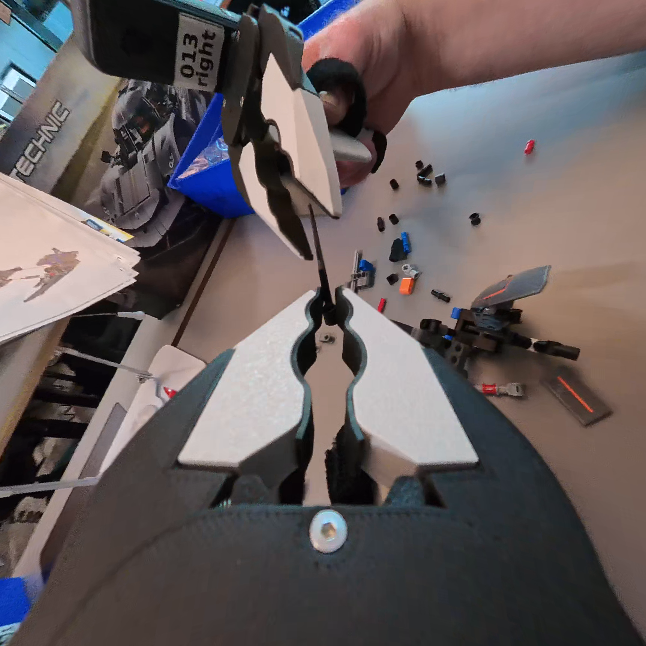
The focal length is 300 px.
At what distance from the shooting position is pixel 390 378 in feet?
0.273

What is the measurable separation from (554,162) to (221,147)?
1.547ft

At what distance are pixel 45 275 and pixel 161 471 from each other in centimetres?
37.4

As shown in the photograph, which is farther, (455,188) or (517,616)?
(455,188)

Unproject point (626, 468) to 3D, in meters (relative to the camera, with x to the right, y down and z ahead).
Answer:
(0.156, 0.075, 0.151)

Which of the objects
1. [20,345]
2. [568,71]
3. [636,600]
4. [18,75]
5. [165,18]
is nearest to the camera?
[636,600]

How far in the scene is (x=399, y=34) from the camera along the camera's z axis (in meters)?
0.203

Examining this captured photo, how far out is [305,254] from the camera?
6.39 inches

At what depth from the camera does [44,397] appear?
5.269ft

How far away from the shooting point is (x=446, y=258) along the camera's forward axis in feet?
0.845

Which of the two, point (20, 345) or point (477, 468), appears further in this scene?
point (20, 345)

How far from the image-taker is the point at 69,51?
39.2 cm

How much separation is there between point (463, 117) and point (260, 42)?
22.8 cm

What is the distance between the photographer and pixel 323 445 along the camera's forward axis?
0.856ft

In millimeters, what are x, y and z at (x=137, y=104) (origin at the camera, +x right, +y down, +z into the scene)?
(-268, -317, 446)

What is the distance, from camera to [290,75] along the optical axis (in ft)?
0.487

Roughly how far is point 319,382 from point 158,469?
229mm

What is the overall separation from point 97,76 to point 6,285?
0.311 meters

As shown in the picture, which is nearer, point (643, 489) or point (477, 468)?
point (477, 468)

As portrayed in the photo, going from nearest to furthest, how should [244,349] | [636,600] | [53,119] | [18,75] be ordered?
[244,349] < [636,600] < [53,119] < [18,75]

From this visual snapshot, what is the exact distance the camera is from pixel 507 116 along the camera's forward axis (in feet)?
0.898

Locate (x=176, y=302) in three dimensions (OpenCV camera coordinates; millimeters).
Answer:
(-246, -34, 517)

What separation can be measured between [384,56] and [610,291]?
0.689 feet
